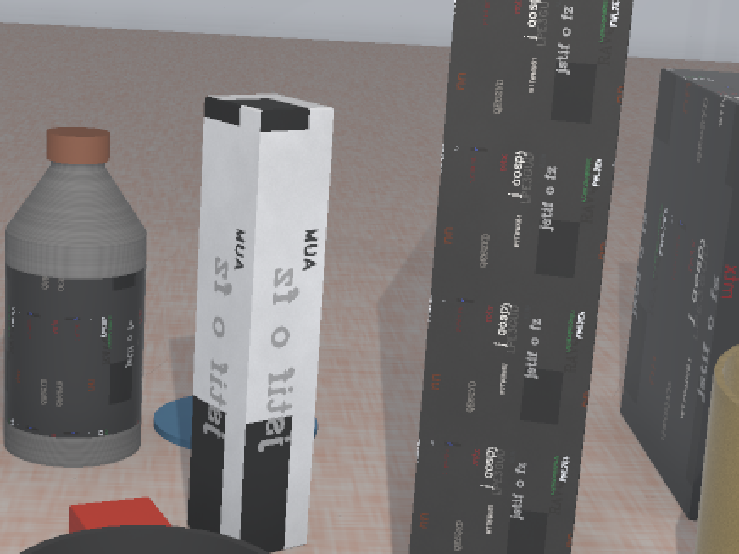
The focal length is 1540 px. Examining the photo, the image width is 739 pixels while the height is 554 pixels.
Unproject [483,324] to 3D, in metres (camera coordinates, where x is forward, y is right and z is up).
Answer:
(0.526, 0.039, -0.016)

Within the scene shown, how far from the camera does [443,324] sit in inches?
20.80

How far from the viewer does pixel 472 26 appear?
0.504 meters

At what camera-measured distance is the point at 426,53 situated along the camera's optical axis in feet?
9.310

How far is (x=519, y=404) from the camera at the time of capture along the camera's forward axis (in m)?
0.530

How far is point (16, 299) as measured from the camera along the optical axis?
2.385 feet

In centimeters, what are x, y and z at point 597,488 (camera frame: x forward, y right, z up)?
(76.1, 11.2, -10.4)

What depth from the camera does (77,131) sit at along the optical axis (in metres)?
0.733

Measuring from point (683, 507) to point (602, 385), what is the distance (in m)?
0.196

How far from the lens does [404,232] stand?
4.300 ft

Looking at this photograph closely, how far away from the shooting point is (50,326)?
2.364ft

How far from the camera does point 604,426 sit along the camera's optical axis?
85.4 centimetres

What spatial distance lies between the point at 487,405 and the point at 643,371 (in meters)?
0.316

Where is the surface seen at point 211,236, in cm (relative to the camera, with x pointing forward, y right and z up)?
(63.9, -6.6, 1.7)
